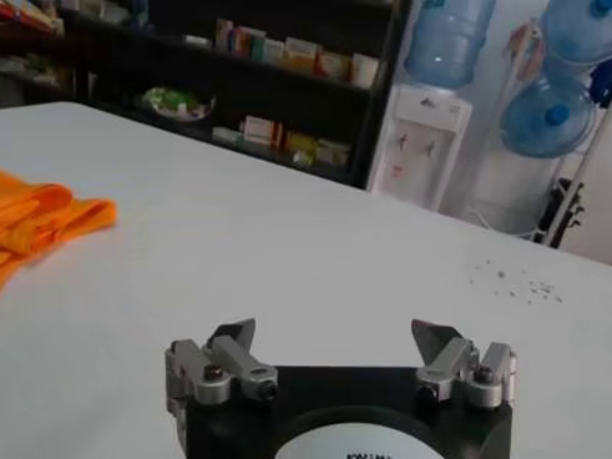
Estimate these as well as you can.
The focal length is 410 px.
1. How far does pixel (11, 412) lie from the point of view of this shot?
The camera is separated from pixel (11, 412) by 0.258 m.
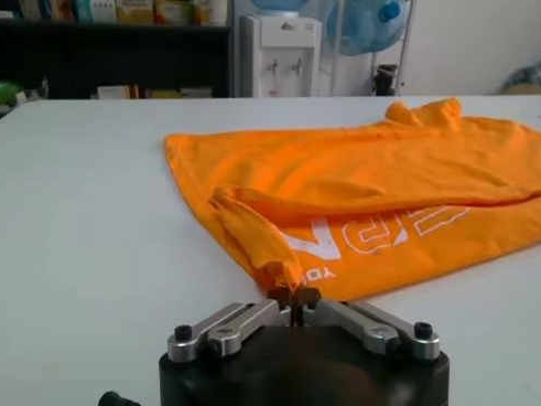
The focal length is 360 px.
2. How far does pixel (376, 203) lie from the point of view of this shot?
The camera is separated from pixel (376, 203) by 0.302 m.
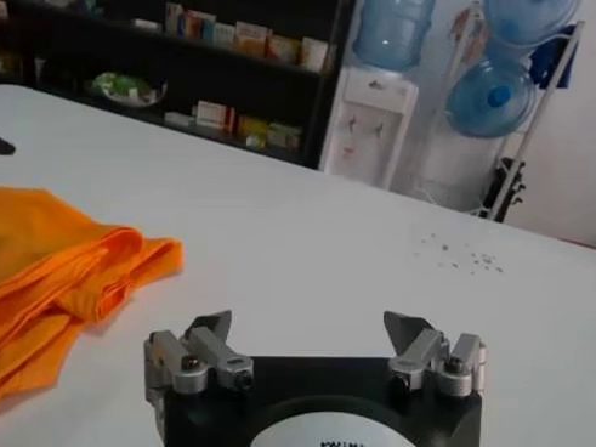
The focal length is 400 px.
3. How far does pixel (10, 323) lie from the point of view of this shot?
The camera is separated from pixel (10, 323) by 0.259 m.
